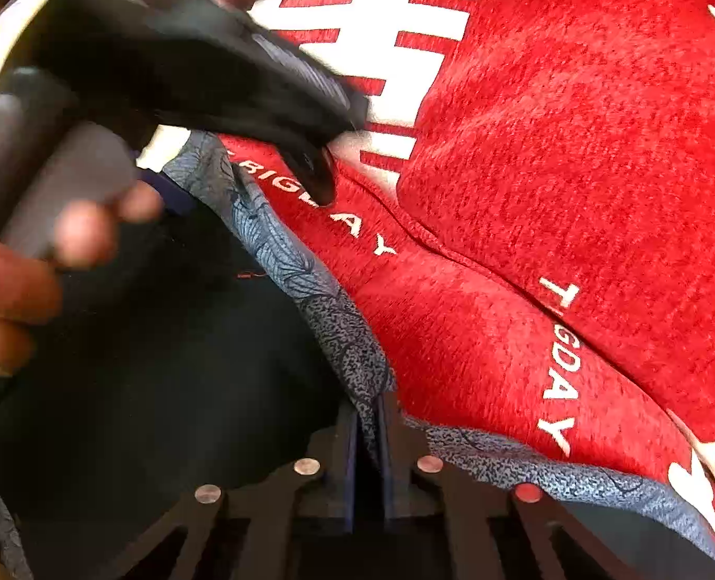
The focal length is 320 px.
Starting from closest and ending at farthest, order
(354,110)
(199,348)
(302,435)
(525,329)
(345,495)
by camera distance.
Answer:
(345,495) → (354,110) → (302,435) → (199,348) → (525,329)

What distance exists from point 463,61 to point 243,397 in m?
0.30

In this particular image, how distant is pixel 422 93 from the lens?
0.812ft

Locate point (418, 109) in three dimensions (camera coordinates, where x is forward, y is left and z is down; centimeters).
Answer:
(25.6, -5.3, -16.5)

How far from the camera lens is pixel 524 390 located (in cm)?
19.6

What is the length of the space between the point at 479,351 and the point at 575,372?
96 mm

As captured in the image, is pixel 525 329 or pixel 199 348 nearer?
pixel 199 348

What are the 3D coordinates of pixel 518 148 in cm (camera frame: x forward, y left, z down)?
(20.9, -12.2, -11.3)

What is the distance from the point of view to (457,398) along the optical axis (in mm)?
187

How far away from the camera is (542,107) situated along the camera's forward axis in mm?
186

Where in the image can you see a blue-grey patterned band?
[293, 264]

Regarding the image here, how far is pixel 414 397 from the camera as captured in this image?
0.18 meters

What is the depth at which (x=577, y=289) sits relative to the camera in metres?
0.21

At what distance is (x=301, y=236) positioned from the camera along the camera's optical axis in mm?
278

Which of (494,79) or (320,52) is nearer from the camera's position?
(494,79)

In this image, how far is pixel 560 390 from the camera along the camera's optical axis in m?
0.20

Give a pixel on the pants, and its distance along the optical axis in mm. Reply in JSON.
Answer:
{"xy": [163, 384], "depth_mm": 138}

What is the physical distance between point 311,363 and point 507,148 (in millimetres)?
213

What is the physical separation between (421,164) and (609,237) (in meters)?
0.17
